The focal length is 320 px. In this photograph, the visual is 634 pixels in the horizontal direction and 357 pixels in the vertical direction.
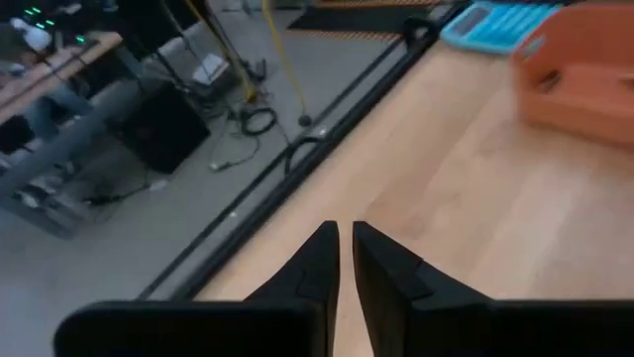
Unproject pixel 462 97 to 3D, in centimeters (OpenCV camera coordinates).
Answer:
(21.3, -12.6, 47.8)

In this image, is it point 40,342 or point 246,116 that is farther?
point 246,116

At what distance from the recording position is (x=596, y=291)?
10.50 inches

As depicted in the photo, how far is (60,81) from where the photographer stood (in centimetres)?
189.2

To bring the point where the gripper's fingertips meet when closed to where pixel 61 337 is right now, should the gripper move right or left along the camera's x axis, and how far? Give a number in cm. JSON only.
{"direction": "left", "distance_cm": 3.8}

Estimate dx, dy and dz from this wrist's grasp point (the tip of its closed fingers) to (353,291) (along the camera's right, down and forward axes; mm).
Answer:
(26, 97, 233)

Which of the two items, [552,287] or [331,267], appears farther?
[552,287]

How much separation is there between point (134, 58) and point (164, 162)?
78.1 cm

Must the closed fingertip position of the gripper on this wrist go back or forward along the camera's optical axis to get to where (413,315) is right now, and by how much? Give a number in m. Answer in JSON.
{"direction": "back", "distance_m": 0.052}

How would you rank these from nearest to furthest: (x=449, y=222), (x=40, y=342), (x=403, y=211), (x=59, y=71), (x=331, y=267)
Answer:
(x=331, y=267)
(x=449, y=222)
(x=403, y=211)
(x=40, y=342)
(x=59, y=71)

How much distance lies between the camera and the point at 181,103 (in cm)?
226.8

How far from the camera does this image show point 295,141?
1.968 meters

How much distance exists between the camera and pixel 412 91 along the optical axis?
1.740ft

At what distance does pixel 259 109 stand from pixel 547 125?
2.230 metres

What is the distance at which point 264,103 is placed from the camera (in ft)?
8.089

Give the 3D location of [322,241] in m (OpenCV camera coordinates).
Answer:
(0.001, 0.016, 0.088)

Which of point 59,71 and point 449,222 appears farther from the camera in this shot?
point 59,71

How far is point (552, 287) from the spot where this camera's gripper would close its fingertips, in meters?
0.269

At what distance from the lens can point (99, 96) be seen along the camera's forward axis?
89.73 inches

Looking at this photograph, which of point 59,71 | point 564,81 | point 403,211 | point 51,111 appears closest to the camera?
point 403,211

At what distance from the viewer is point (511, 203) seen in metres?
0.343

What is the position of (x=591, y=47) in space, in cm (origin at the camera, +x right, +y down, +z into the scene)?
(33.5, -16.6, 39.1)

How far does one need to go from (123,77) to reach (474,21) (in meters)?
2.472

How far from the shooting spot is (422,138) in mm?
452

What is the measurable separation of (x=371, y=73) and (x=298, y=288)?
223.5 centimetres

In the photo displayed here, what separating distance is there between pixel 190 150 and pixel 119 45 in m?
0.847

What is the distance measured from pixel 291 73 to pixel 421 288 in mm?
2668
